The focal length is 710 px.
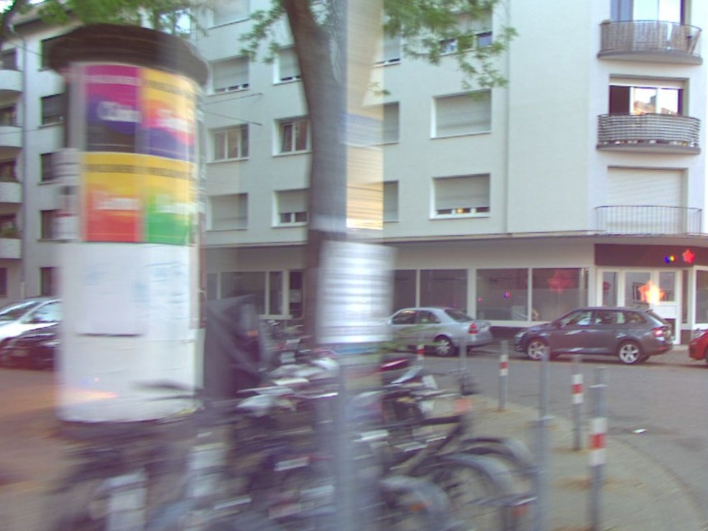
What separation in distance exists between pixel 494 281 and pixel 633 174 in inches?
240

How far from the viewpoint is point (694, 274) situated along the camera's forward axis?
75.5 ft

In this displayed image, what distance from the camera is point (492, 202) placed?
78.0ft

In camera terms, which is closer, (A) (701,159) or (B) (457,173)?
(A) (701,159)

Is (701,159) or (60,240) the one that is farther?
(701,159)

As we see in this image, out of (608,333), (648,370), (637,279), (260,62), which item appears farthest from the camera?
(637,279)

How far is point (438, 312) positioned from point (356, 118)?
61.7ft

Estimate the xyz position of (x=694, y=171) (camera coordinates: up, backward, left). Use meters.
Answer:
(2.95, -22.93, -11.11)

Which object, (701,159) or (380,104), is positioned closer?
(380,104)

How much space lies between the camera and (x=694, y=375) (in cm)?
1450

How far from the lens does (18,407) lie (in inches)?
356

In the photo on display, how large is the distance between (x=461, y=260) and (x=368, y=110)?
73.8 ft

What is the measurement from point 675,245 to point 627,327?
5.70 metres

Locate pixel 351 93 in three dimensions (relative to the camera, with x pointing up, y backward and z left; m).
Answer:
(0.49, -2.17, 0.00)

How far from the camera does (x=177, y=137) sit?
7.55 meters

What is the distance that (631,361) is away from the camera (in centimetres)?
1781

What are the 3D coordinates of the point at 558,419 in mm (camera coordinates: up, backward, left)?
(-2016, -9466, -2782)

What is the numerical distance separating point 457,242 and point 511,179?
2.63 m

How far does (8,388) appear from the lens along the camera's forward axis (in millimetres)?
10867

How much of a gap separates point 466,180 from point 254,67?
2368cm

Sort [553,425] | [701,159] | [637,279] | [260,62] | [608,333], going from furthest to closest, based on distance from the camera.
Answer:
[637,279] → [701,159] → [608,333] → [553,425] → [260,62]

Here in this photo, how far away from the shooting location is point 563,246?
2263cm

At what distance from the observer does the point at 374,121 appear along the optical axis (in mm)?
2346
